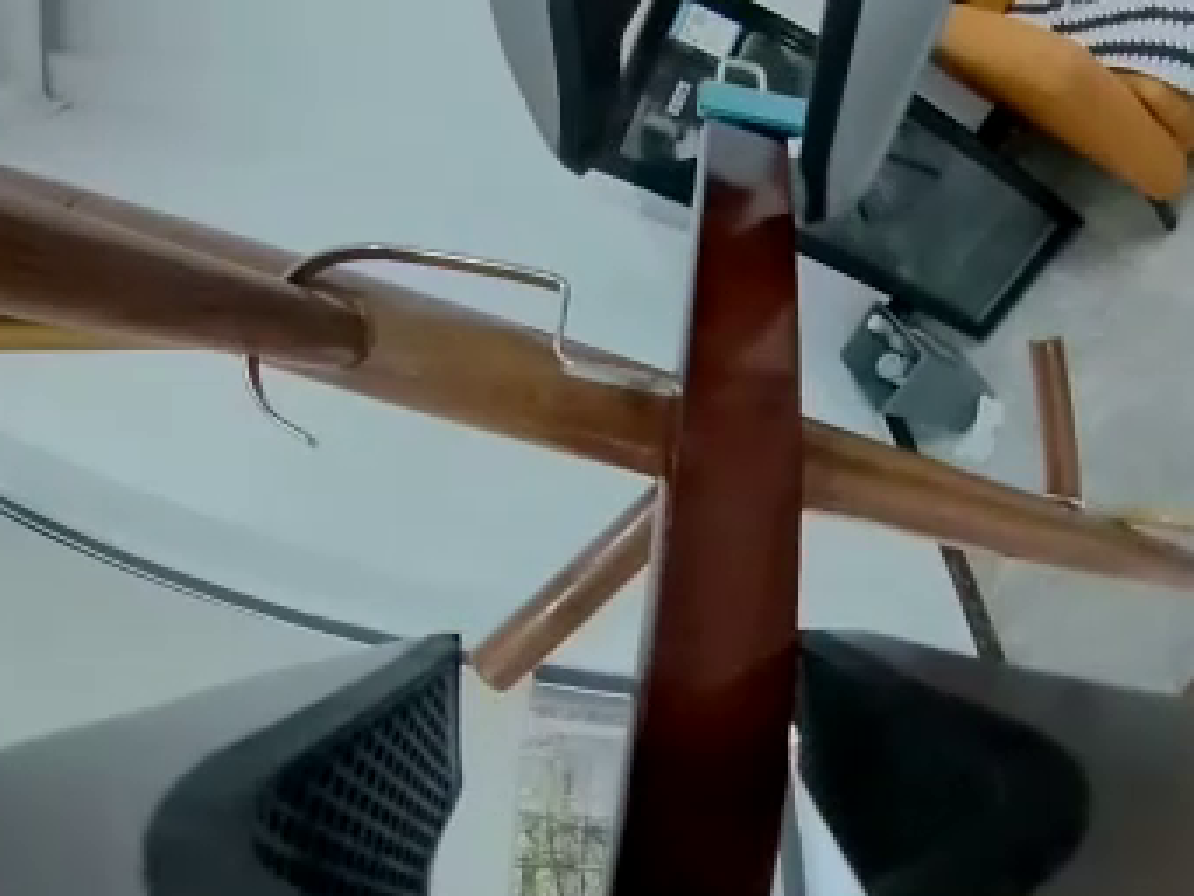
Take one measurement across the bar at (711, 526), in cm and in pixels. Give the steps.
True size ≈ 2.5 cm
Endpoints: (662, 520), (801, 538)
Size in the image = √((801 − 662)² + (538 − 520)²) = 140 px
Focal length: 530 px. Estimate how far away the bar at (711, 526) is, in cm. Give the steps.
Distance = focal length × true size ÷ size in the image = 530 × 2.5 ÷ 140 = 9.5 cm
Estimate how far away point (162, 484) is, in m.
0.550
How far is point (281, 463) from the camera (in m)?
0.655
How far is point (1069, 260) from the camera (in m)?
0.970
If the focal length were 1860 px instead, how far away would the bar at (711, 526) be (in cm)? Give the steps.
Distance = focal length × true size ÷ size in the image = 1860 × 2.5 ÷ 140 = 33.2 cm
